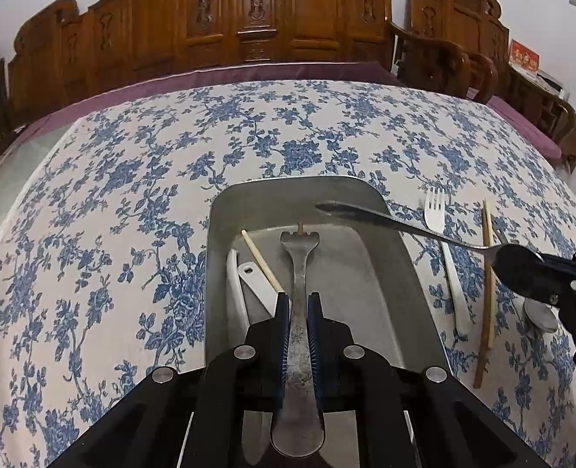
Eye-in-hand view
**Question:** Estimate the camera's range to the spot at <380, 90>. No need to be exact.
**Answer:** roughly 468mm

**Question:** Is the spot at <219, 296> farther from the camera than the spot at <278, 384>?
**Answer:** yes

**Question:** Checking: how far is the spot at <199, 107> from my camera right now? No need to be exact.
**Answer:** roughly 399mm

